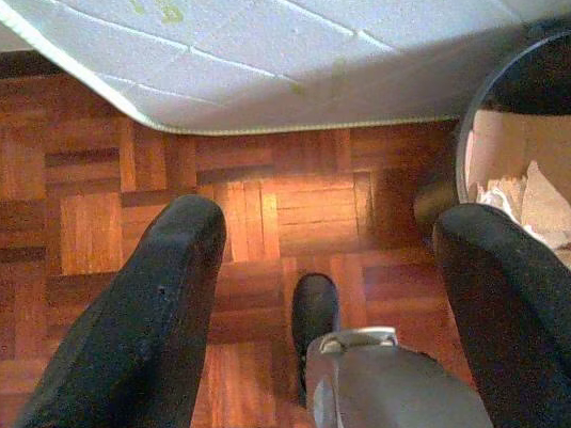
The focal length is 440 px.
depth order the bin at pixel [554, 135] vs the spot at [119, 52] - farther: The bin at pixel [554, 135]
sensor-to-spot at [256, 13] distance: 0.327 m
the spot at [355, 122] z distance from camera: 0.643 m
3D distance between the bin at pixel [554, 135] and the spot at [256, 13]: 0.377 m
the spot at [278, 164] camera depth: 0.667 m
